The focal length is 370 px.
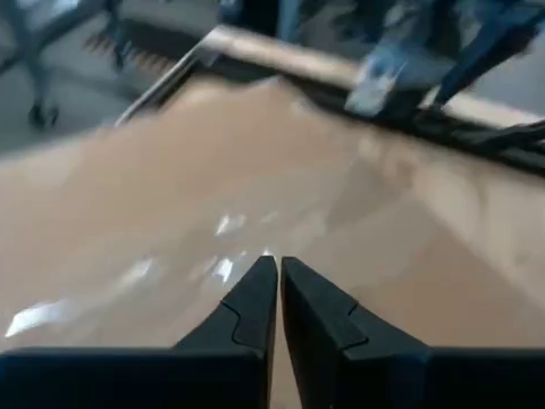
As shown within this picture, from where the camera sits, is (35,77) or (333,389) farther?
(35,77)

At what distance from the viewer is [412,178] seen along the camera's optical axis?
1.849 ft

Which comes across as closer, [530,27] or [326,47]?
[530,27]

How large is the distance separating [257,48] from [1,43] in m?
2.044

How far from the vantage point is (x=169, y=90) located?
60.9 cm

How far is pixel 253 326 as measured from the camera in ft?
0.208

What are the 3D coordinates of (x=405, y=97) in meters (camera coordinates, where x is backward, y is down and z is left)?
(-0.604, -0.171, -0.211)

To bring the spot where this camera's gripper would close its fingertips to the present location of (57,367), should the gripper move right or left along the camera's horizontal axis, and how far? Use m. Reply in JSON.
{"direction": "left", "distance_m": 0.021}

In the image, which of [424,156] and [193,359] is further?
[424,156]

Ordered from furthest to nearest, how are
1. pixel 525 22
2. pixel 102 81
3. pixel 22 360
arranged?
pixel 102 81
pixel 525 22
pixel 22 360

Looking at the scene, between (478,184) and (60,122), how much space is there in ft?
5.566

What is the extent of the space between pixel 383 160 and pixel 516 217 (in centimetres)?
19.6

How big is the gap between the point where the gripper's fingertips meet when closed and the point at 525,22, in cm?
29.3

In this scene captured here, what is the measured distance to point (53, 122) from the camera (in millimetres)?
1601

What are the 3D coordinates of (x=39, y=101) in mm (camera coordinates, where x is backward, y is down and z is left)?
(-1507, -446, 1011)

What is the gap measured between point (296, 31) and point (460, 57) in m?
2.026

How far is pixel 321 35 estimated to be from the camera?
7.629 feet

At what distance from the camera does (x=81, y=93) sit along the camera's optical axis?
1.767 metres

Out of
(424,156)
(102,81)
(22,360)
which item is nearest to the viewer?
(22,360)

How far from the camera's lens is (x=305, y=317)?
0.253ft

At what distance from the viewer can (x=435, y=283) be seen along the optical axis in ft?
1.478

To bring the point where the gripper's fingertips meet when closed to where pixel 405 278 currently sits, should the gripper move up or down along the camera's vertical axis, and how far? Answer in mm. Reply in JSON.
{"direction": "down", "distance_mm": 68}

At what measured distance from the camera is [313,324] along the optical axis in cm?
7.2

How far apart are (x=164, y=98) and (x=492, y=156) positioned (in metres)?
0.530

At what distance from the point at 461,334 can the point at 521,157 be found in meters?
0.330

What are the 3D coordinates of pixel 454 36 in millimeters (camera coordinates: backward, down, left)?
(-326, -143, -155)

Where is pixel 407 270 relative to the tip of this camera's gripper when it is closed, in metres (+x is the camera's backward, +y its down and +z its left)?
(-0.345, 0.060, -0.160)
